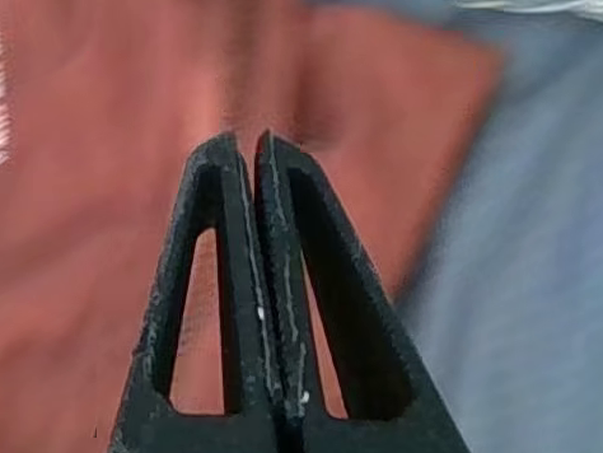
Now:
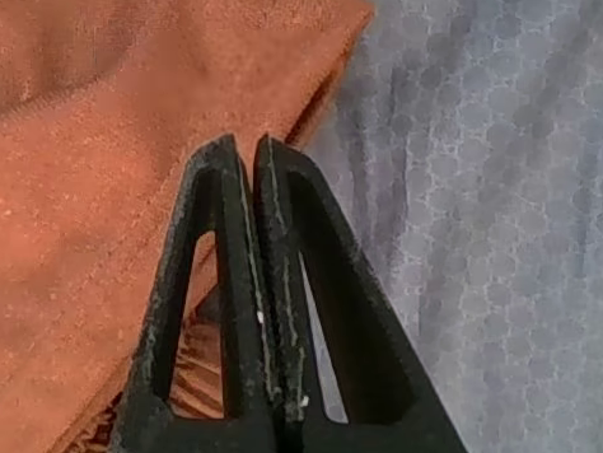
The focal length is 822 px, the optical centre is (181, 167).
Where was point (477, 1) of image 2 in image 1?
[485, 108]
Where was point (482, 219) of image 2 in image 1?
[489, 270]
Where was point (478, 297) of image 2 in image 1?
[486, 332]
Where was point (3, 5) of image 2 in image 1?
[127, 96]
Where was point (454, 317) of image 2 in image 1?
[467, 349]
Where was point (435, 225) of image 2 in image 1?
[453, 276]
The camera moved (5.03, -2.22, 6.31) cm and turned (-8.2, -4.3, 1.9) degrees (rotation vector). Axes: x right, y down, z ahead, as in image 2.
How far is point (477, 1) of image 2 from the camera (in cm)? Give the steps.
Same point in image 1: (485, 108)
Lens distortion: small
Without the rotation = (485, 108) rotated by (8.2, 4.3, -1.9) degrees = (561, -28)
Parallax in x = 561 − 477 = 84 px
Pixels from centre = 561 − 181 = 380 px
Depth = (focal length × move right − pixels from centre × move ahead) ÷ parallax = (822 × 5.03 − 380 × 6.31) ÷ 84 = (4134.66 − 2397.8) ÷ 84 = 1736.86 ÷ 84 = 20.7 cm
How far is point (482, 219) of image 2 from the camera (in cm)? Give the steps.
Same point in image 1: (489, 270)
Lens distortion: small
Without the rotation = (489, 270) rotated by (8.2, 4.3, -1.9) degrees = (561, 142)
Parallax in x = 561 − 482 = 79 px
Pixels from centre = 561 − 181 = 380 px
Depth = (focal length × move right − pixels from centre × move ahead) ÷ parallax = (822 × 5.03 − 380 × 6.31) ÷ 79 = (4134.66 − 2397.8) ÷ 79 = 1736.86 ÷ 79 = 22.0 cm
